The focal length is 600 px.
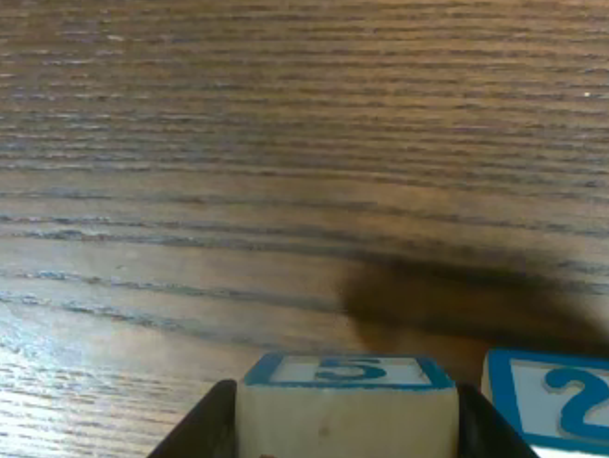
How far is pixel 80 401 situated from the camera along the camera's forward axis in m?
0.138

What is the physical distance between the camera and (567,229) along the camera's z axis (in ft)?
0.342

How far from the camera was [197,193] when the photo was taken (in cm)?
11.8

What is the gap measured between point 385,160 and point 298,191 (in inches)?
0.69

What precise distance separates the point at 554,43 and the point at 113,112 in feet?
0.269

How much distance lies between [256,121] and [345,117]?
0.017m

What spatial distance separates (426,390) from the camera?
82 mm

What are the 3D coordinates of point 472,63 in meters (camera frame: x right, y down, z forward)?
(0.029, -0.028, 0.101)

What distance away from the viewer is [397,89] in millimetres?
105

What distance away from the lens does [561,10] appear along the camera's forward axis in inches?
3.74

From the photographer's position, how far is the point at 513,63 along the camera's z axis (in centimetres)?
9.9

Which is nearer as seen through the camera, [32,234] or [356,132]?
[356,132]

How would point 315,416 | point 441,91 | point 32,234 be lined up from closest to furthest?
point 315,416, point 441,91, point 32,234

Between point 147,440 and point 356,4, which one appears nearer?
point 356,4

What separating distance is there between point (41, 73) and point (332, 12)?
5.9 centimetres

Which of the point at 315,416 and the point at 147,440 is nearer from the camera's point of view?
the point at 315,416

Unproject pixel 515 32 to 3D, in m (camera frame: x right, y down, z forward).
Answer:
(0.036, -0.033, 0.098)

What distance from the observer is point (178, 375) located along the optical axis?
0.428 ft

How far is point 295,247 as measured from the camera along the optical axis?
117mm

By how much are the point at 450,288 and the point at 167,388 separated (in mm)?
64

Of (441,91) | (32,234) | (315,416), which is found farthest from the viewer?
(32,234)

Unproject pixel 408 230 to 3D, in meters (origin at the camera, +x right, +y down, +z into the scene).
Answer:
(0.019, 0.000, 0.111)

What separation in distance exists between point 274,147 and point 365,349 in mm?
43
